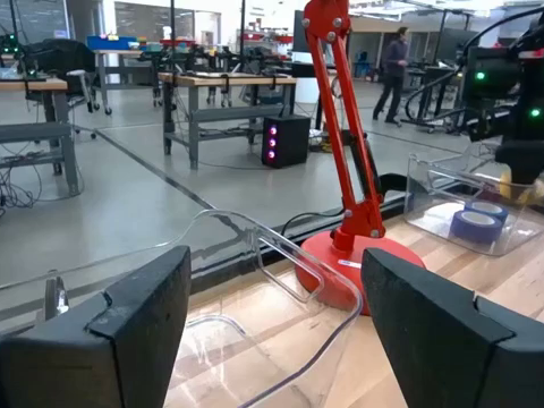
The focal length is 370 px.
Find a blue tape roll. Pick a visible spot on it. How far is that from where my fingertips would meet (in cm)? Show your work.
Where the fingertips would meet: at (282, 271), depth ≈ 11.0 cm
Blue tape roll: at (476, 227), depth ≈ 52.1 cm
Forward = object depth − fingertip depth = 52.1 − 11.0 = 41.1 cm
Right of the fingertips ≈ 31.7 cm
Down from the fingertips ≈ 0.9 cm
Straight-line distance = √(forward² + right² + down²) = √(41.1² + 31.7² + 0.9²) = 51.9 cm
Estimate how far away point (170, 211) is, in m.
2.691
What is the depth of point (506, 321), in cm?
6.4
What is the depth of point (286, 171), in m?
3.607
